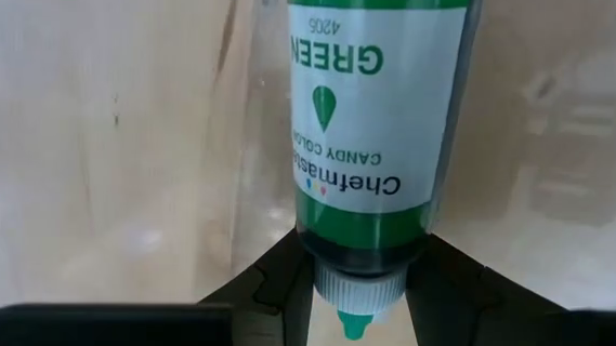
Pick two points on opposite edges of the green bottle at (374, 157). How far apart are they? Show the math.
True size ≈ 3.3 cm
Edges: (293, 157), (446, 157)
Apparent size = 446 − 293 = 153 px
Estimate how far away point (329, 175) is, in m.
0.07
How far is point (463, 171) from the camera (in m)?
0.10
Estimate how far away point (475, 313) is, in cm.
6.0
